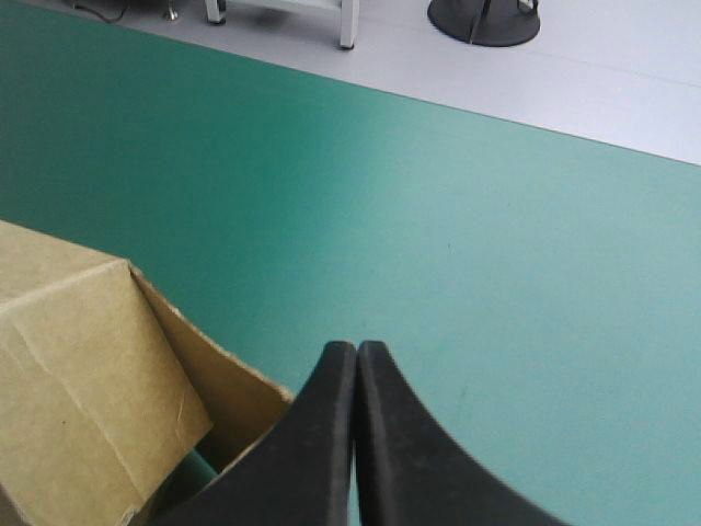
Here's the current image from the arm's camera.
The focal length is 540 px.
more remote of pixel <604, 94> and pixel <589, 166>: Pixel <604, 94>
camera-to-pixel <693, 278> distance: 20 inches
sensor-to-pixel <653, 64> distance: 75 inches
